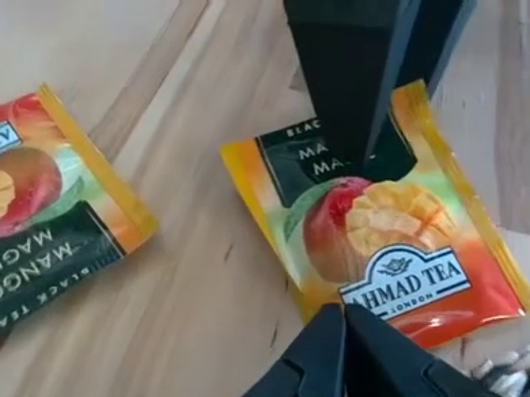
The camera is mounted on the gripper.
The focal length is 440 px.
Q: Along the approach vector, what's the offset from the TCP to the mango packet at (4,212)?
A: 0.2 in
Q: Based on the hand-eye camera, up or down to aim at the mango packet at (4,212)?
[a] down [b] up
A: [b]
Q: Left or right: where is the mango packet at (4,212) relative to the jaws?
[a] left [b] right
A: [a]
